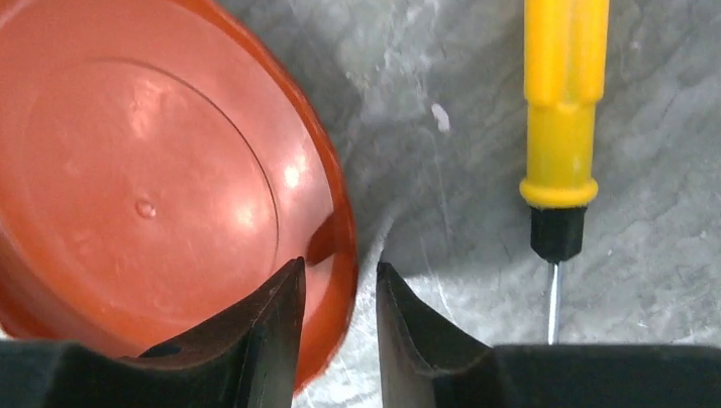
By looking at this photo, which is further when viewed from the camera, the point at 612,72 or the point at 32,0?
the point at 32,0

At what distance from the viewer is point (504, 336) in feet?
0.50

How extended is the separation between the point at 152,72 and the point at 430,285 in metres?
0.11

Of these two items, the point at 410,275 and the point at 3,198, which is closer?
the point at 410,275

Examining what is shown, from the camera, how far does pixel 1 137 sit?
0.16m

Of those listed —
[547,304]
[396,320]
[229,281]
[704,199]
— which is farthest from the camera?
[229,281]

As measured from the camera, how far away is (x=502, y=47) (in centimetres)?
11.5

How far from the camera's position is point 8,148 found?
0.532 ft

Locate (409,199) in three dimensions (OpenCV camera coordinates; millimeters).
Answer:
(15, -1, 139)

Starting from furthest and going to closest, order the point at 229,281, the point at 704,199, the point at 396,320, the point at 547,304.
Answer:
the point at 229,281, the point at 547,304, the point at 704,199, the point at 396,320

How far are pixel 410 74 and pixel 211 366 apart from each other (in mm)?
93

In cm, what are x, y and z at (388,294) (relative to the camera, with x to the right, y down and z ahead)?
(0.7, 2.3, 11.2)

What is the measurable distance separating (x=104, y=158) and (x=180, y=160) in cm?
3.1

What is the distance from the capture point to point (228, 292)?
0.17 meters

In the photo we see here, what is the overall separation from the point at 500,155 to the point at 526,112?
1.4 cm

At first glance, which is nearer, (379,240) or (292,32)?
(292,32)

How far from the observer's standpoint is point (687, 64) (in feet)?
0.35

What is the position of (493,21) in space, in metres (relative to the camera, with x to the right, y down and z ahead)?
(0.034, -0.047, 0.113)

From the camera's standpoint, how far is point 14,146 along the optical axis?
0.16 meters

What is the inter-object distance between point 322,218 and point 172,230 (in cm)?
6.0

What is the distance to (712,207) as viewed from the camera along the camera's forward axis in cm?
12.0

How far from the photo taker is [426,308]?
10.0 centimetres

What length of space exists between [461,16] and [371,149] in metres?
0.04
